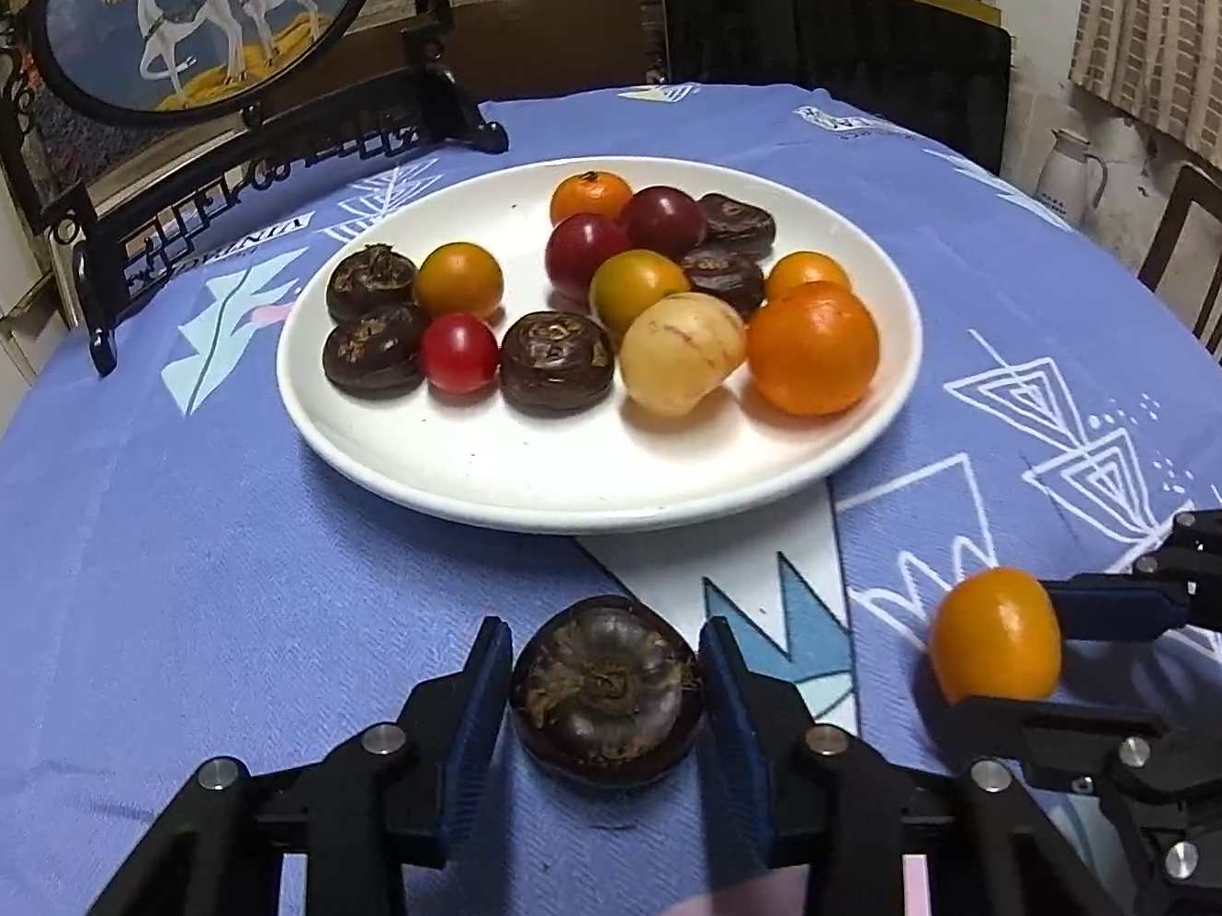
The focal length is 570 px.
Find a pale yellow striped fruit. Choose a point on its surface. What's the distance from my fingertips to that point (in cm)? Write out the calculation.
Where the fingertips would meet: at (602, 641), depth ≈ 13.1 cm
Pale yellow striped fruit: at (681, 355), depth ≈ 15.7 cm
Ahead = object depth − fingertip depth = 15.7 − 13.1 = 2.6 cm
Right of the fingertips ≈ 2.3 cm
Down from the fingertips ≈ -7.5 cm
Straight-line distance = √(ahead² + right² + down²) = √(2.6² + 2.3² + (-7.5)²) = 8.3 cm
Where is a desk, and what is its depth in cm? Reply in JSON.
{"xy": [152, 580], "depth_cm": 16.5}
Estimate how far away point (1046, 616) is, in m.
0.10
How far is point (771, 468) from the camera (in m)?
0.17
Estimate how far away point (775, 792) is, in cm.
7.0
